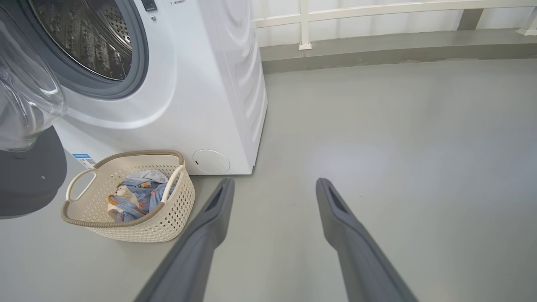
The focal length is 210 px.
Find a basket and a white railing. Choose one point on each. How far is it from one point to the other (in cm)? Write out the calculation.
Basket: at (157, 227), depth ≈ 44.4 cm
White railing: at (303, 18), depth ≈ 105.5 cm
Difference in the image plane ≈ 93.2 cm
Depth difference = 105.5 - 44.4 = 61.1 cm
Total distance = sqrt(difference in the image plane^2 + depth difference^2) = sqrt(93.2^2 + 61.1^2) = 111.4 cm
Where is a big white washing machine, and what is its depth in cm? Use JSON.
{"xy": [153, 60], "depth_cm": 40.6}
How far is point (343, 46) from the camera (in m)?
1.11
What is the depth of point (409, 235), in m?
0.43
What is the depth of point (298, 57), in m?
1.08
